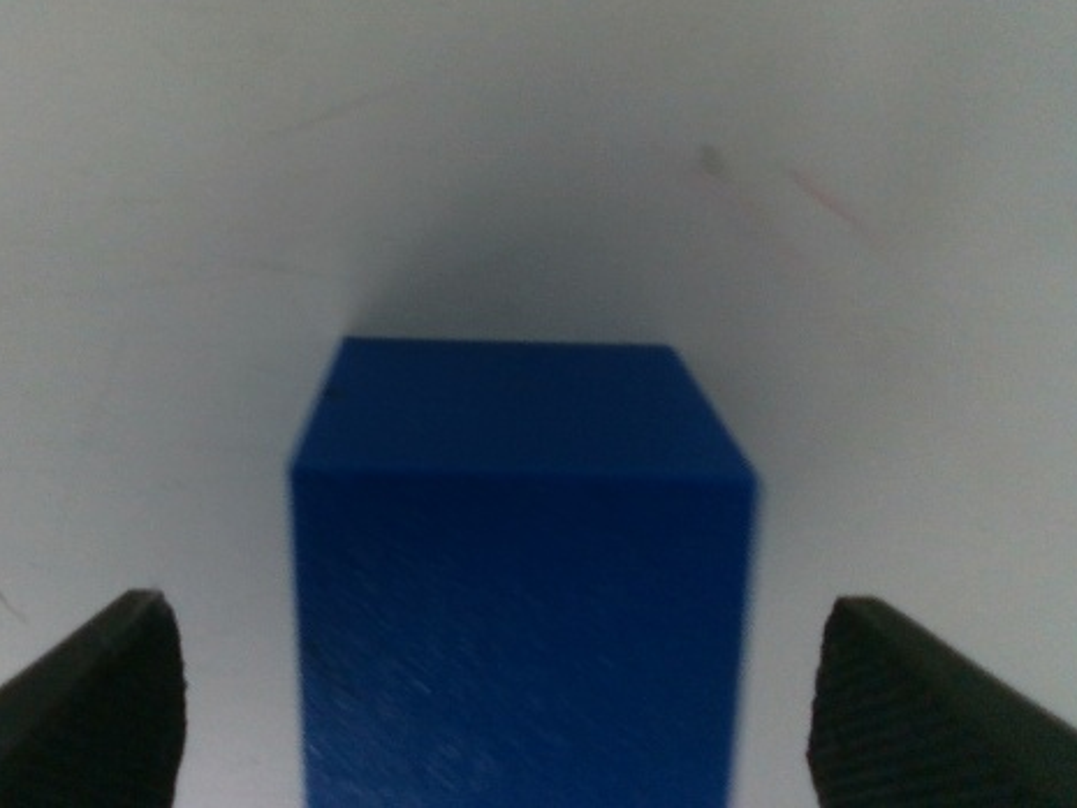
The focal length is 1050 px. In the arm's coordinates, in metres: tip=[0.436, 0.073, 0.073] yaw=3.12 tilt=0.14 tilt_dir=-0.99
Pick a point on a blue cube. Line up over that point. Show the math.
Blue cube: pixel (522, 482)
Spot straight below the gripper: (503, 629)
Offset right in the image ~ 0.002 m
Offset up in the image ~ 0.020 m
Image right, in the arm's axes = (cos(yaw), sin(yaw)) = (cos(3.12), sin(3.12)) = (-1.000, 0.022)
Image up, in the arm's axes = (-sin(yaw), cos(yaw)) = (-0.022, -1.000)
Move = offset right * image right + offset up * image up = 0.002 * (-1.000, 0.022) + 0.020 * (-0.022, -1.000) = (-0.002, -0.020) m
Target = tip + move = (0.436, 0.073) + (-0.002, -0.020) = (0.434, 0.053) m
Length of the move = sqrt((-0.002)**2 + (-0.020)**2) = 0.02010 m
Lined up before the move (within 0.02 m)? 0.02010 >= 0.02, so no
